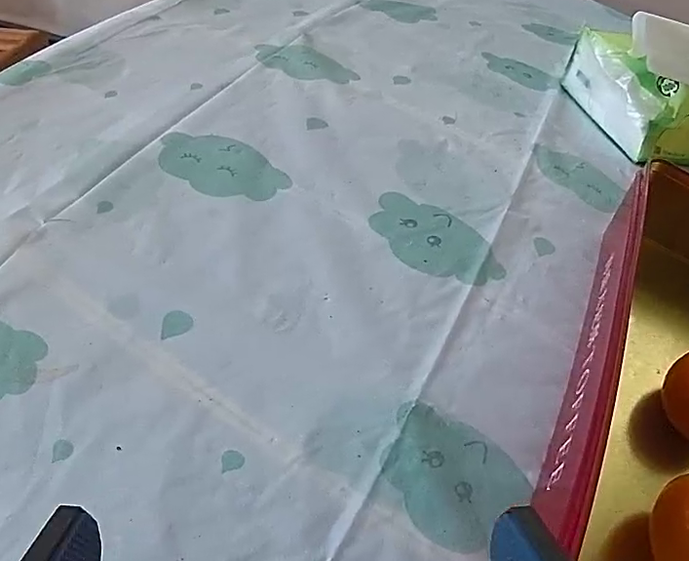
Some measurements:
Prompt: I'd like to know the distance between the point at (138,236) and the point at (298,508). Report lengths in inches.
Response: Approximately 5.3 inches.

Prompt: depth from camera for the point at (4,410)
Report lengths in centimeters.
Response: It's 17.9 centimeters away.

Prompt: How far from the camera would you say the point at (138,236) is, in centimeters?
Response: Roughly 24.4 centimeters from the viewpoint.

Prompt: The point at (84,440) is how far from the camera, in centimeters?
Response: About 17.8 centimeters from the camera.

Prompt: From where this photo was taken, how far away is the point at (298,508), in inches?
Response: Estimated at 6.9 inches.

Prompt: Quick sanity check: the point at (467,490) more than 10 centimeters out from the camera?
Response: Yes.

